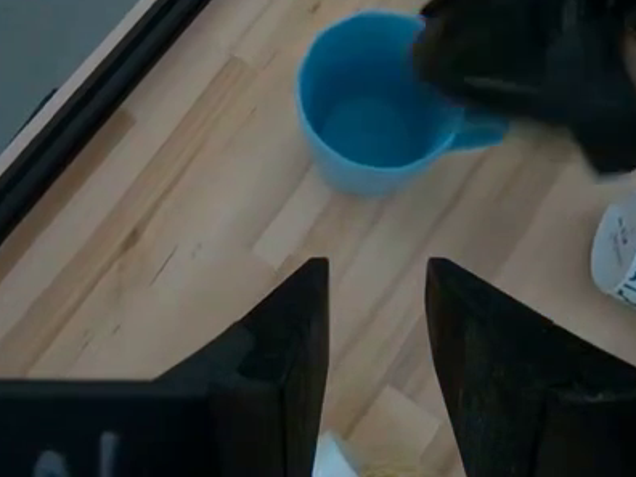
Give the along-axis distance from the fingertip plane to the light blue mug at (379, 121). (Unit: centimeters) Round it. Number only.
25
